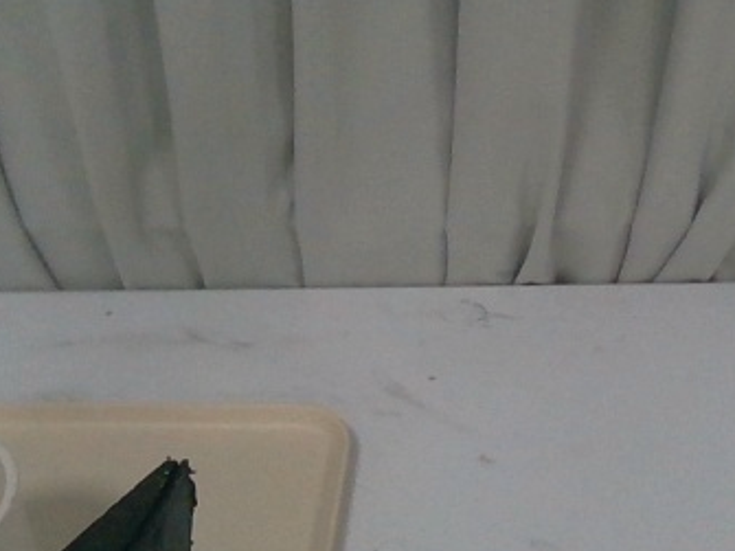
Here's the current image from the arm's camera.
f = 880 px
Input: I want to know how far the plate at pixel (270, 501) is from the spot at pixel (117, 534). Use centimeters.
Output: around 38 cm
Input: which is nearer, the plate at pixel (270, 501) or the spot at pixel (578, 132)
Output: the plate at pixel (270, 501)
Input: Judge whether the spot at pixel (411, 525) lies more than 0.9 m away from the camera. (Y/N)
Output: N
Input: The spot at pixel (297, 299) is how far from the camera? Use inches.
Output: around 25 in
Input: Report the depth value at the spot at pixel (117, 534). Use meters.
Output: around 0.09 m
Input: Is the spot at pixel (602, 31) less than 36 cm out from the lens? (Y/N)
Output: N
